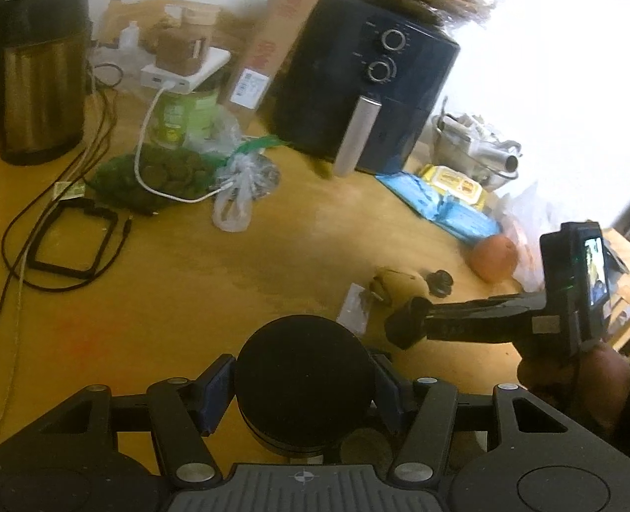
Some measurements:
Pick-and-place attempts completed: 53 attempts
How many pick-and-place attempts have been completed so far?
53 attempts
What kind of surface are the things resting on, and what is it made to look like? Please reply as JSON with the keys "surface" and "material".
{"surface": "table", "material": "wood"}
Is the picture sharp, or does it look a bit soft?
A bit soft and grainy
Which is at less depth: the yellow wooden table located at column 188, row 266 or the point at column 156, row 326?
point at column 156, row 326
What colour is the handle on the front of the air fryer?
The air fryer's handle is silver-grey.
For the point at column 312, row 198 and the spot located at column 304, row 370, how much farther from the camera is the first, in cm?
41.5
